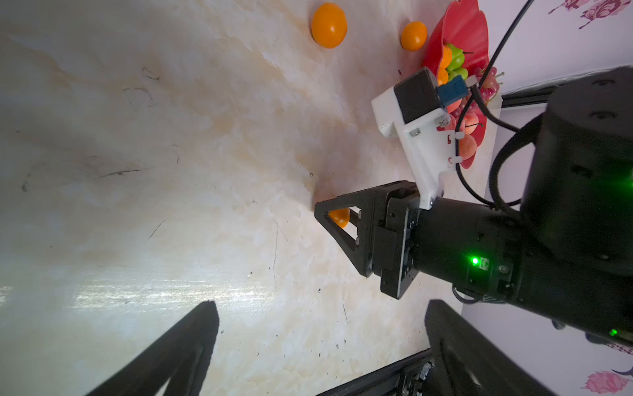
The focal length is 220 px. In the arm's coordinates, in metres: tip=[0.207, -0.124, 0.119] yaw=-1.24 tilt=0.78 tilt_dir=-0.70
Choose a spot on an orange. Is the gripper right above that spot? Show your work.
Orange: pixel (328, 19)
Going straight down, the gripper lands at: (227, 245)
Offset right in the image ≈ 0.083 m
Offset up in the image ≈ 0.179 m
Image right, in the arm's axes = (cos(yaw), sin(yaw)) = (cos(-1.24), sin(-1.24)) = (0.325, -0.946)
Image up, in the arm's axes = (-sin(yaw), cos(yaw)) = (0.946, 0.325)
Move = offset right × image right + offset up × image up = 0.083 × (0.325, -0.946) + 0.179 × (0.946, 0.325) = (0.196, -0.020) m
New position = tip + move = (0.207, -0.124) + (0.196, -0.020) = (0.403, -0.144) m
Distance to move = √(0.196² + (-0.020)²) = 0.197 m
Lined up (within 0.02 m)? 0.197 ≥ 0.02, so no
